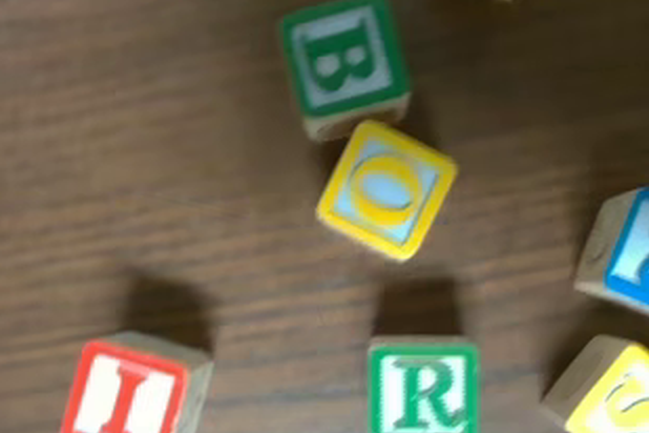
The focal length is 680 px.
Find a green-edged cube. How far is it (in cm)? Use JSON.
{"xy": [339, 36], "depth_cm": 18.4}
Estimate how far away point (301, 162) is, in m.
0.216
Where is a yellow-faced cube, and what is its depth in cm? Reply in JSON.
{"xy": [387, 192], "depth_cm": 18.4}
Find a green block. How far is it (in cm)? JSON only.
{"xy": [423, 375], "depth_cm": 18.5}
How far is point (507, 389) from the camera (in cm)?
21.8
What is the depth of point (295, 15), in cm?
18.4
